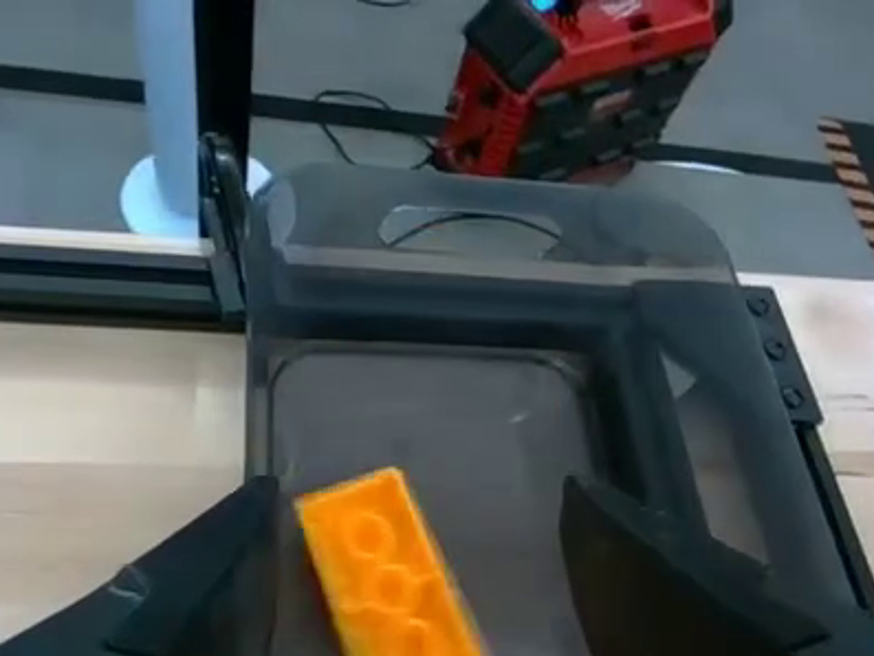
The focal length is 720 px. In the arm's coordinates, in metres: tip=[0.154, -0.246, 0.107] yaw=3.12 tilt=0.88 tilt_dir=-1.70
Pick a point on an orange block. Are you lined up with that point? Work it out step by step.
Orange block: at (392, 593)
Where the gripper would land if it went straight down: (368, 629)
Error right in the image ~ 0.007 m
Error up in the image ~ 0.010 m
Image right, in the arm's axes = (cos(yaw), sin(yaw)) = (cos(3.12), sin(3.12)) = (-1.000, 0.022)
Image up, in the arm's axes = (-sin(yaw), cos(yaw)) = (-0.022, -1.000)
Move = error right * image right + error up * image up = 0.007 * (-1.000, 0.022) + 0.010 * (-0.022, -1.000) = (-0.007, -0.010) m
Target = tip + move = (0.154, -0.246) + (-0.007, -0.010) = (0.147, -0.256) m
Length of the move = sqrt((-0.007)**2 + (-0.010)**2) = 0.012 m
Lined up (within 0.02 m)? 0.012 < 0.02, so yes
